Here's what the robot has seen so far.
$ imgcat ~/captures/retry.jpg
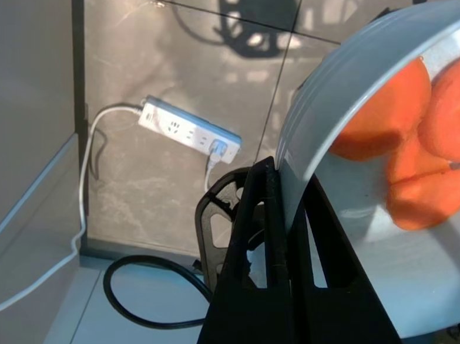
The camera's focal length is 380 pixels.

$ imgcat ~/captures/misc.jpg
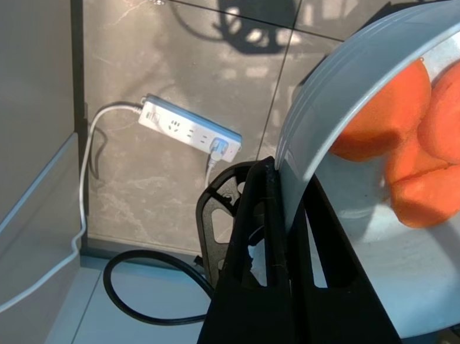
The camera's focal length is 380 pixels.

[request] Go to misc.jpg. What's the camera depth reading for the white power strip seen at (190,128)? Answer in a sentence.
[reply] The z-distance from the camera to the white power strip seen at (190,128) is 0.775m.
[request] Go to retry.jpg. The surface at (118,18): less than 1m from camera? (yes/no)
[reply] yes
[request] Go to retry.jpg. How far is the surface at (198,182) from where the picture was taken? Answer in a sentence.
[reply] The surface at (198,182) lies at roughly 0.886m from the camera.
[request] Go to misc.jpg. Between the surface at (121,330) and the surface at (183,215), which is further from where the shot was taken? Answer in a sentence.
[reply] Between the surface at (183,215) and the surface at (121,330), the more distant from the lens is the surface at (183,215).
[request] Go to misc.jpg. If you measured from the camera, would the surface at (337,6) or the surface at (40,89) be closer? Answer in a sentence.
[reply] Checking the surface at (337,6) against the surface at (40,89), the one with less depth is the surface at (40,89).
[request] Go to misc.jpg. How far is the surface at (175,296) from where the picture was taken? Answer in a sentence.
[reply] In camera coordinates, the surface at (175,296) has a depth of 0.912m.
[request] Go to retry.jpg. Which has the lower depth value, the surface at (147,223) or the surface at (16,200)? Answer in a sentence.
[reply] The nearer to the camera, of the surface at (147,223) and the surface at (16,200), is the surface at (16,200).
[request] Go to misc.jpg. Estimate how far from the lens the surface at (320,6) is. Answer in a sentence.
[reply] Measured from the camera, the surface at (320,6) is 0.666m away.
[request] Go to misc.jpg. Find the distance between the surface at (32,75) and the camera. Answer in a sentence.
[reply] The photo places the surface at (32,75) at a depth of 0.513m.
